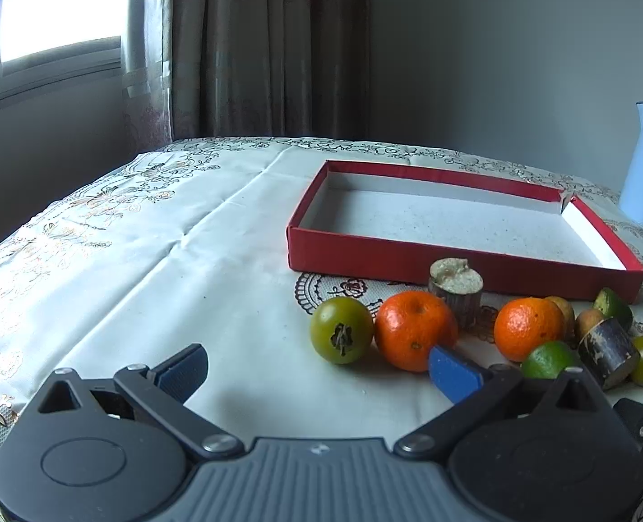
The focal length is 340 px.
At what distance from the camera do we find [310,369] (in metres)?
0.167

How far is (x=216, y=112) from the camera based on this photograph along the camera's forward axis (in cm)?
70.4

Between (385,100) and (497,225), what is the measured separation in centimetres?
105.8

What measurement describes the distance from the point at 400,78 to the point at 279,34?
1.791ft

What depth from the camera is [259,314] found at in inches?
7.99

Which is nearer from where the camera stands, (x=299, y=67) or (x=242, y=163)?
(x=242, y=163)

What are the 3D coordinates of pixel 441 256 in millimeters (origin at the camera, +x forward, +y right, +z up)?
(210, 79, 3)

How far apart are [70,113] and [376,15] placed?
111.2 centimetres

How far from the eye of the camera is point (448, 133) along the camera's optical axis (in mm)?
1096

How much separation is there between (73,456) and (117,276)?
0.218m

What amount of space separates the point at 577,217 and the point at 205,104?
76.3 centimetres

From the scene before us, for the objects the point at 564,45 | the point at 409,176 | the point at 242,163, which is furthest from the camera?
the point at 564,45

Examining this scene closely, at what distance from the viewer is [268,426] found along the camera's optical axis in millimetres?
136

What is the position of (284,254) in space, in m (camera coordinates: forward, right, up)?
(0.261, -0.029, 0.005)

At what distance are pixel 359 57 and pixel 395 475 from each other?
4.506 feet

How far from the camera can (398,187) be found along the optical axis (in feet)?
1.228

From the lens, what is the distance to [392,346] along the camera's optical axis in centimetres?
15.8

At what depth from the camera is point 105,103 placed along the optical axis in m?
0.642

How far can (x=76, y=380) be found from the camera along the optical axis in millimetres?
77

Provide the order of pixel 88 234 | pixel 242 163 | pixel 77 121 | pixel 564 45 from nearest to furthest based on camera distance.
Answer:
pixel 88 234 → pixel 242 163 → pixel 77 121 → pixel 564 45

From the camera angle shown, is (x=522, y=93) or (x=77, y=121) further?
(x=522, y=93)

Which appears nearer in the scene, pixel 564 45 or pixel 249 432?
pixel 249 432

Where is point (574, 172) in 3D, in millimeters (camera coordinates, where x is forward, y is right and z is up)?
(843, 830, 293)
